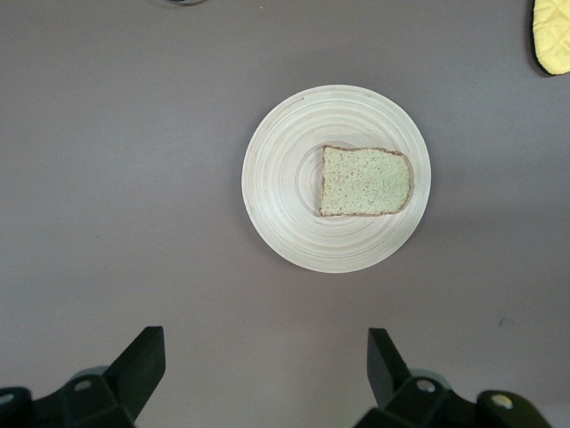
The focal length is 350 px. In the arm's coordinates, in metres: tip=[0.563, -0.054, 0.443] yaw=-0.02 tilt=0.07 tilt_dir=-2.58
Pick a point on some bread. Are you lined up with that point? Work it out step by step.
Bread: at (367, 182)
Where the gripper would land: (295, 222)
Gap right in the picture ≈ 0.117 m
Gap up in the picture ≈ 0.068 m
Picture right, in the arm's axes = (cos(yaw), sin(yaw)) = (cos(-0.02), sin(-0.02)) = (1.000, -0.020)
Picture up, in the arm's axes = (-sin(yaw), cos(yaw)) = (0.020, 1.000)
Move = gap right × picture right + gap up × picture up = 0.117 × (1.000, -0.020) + 0.068 × (0.020, 1.000) = (0.118, 0.066) m
Target = tip + move = (0.563, -0.054) + (0.118, 0.066) = (0.681, 0.012) m
Length of the move = √(0.118² + 0.066²) = 0.135 m
Lined up (within 0.02 m)? 0.135 ≥ 0.02, so no
